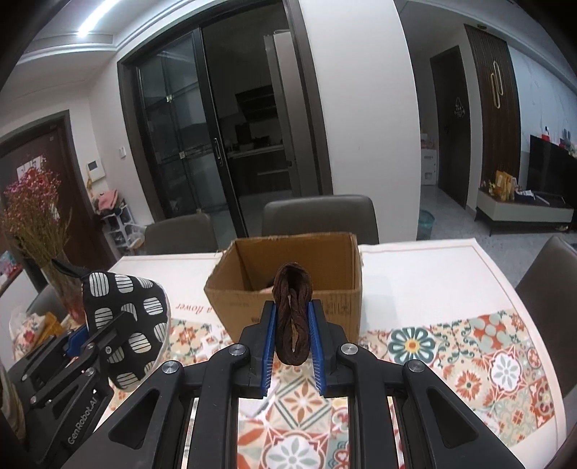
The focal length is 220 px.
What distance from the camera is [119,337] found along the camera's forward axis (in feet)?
0.363

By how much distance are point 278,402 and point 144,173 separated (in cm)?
199.0

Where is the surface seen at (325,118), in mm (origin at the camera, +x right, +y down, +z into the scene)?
(197, -761, 1129)

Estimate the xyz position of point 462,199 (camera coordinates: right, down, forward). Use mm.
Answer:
(2195, -633, 2189)

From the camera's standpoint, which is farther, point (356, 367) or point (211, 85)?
point (211, 85)

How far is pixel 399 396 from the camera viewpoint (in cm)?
6.0

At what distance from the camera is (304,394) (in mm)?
290

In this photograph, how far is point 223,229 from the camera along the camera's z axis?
183.8 cm

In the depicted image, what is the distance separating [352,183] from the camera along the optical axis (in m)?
1.323

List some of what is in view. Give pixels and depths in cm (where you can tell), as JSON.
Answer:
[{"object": "open cardboard box", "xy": [329, 264], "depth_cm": 42.1}, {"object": "patterned tile runner", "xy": [487, 361]}, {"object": "coiled brown braided cord", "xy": [291, 314]}]

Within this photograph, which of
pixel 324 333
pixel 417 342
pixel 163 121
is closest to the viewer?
pixel 324 333

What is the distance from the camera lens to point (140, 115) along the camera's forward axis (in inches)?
50.99

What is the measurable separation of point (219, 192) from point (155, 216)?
0.695 meters

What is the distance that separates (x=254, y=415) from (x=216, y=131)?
159.2 centimetres

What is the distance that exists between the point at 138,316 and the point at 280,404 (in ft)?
0.830

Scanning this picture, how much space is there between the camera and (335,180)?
4.371 ft

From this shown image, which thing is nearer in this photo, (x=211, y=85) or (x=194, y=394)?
(x=194, y=394)

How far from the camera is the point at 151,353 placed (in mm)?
133
